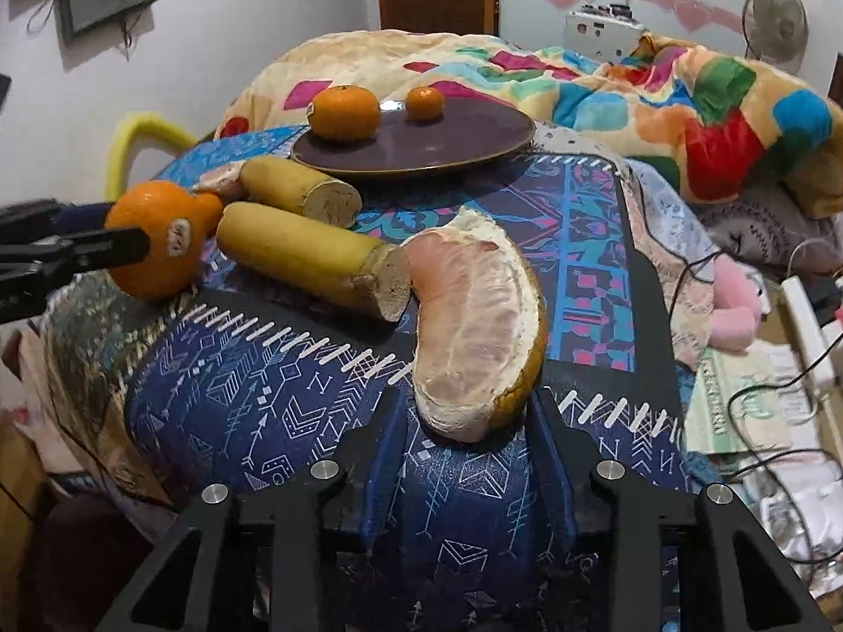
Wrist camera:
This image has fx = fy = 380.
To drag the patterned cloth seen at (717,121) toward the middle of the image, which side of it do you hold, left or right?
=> Left
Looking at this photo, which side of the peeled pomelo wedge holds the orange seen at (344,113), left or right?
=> Left
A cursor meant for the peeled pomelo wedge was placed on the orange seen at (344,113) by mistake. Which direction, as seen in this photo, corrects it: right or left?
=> Right
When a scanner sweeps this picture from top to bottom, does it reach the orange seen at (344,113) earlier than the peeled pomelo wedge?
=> Yes
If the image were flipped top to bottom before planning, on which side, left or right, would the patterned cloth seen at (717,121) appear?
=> Right
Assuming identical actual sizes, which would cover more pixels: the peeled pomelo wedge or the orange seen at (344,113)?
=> The peeled pomelo wedge
